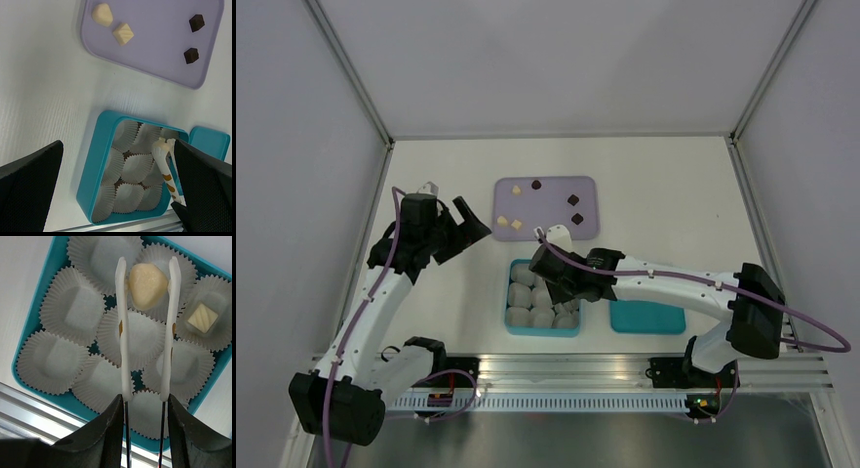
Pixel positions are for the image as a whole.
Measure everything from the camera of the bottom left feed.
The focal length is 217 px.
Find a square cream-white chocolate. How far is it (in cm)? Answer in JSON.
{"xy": [202, 317], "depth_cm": 22.2}
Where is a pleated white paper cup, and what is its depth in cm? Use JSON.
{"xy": [185, 272], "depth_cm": 20.1}
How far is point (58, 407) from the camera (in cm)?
28.8
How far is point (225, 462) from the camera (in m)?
0.045
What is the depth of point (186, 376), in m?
0.240
